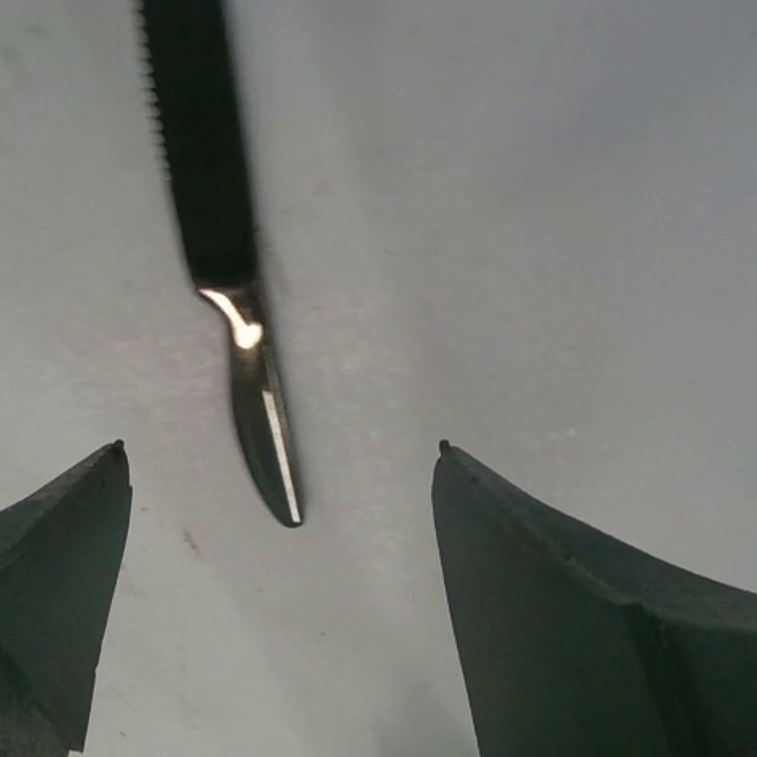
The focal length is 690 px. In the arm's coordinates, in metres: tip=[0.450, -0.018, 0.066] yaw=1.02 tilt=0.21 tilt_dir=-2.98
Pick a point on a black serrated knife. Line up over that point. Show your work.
Black serrated knife: at (213, 142)
Spot straight below the gripper: (305, 315)
Gap right in the image ≈ -0.022 m
Gap up in the image ≈ 0.049 m
Image right, in the arm's axes = (cos(yaw), sin(yaw)) = (cos(1.02), sin(1.02)) = (0.523, 0.852)
Image up, in the arm's axes = (-sin(yaw), cos(yaw)) = (-0.852, 0.523)
Move = gap right * image right + gap up * image up = -0.022 * (0.523, 0.852) + 0.049 * (-0.852, 0.523) = (-0.053, 0.007) m
Goal = tip + move = (0.450, -0.018) + (-0.053, 0.007) = (0.397, -0.011) m
Distance to move = sqrt((-0.053)^2 + 0.007^2) = 0.053 m
Already lined up (within 0.02 m)? 0.053 >= 0.02, so no
